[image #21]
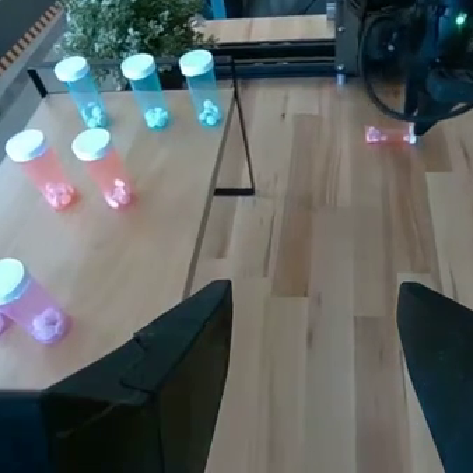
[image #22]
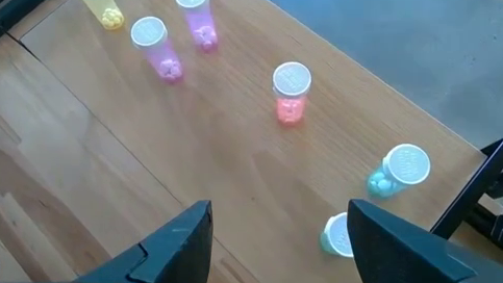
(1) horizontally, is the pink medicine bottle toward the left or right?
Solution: Left.
